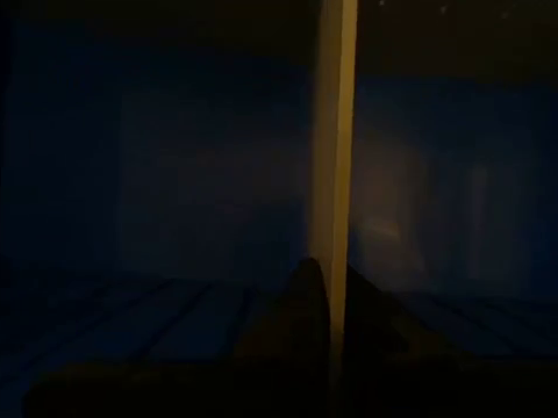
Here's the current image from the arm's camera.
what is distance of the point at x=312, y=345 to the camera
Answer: 60 millimeters
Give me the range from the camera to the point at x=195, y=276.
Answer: 210 millimeters
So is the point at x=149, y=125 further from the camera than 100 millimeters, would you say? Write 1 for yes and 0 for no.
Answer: 1
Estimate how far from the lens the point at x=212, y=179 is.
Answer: 209 millimeters
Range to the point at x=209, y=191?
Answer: 209 millimeters
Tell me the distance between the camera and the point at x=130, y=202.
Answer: 211 millimeters
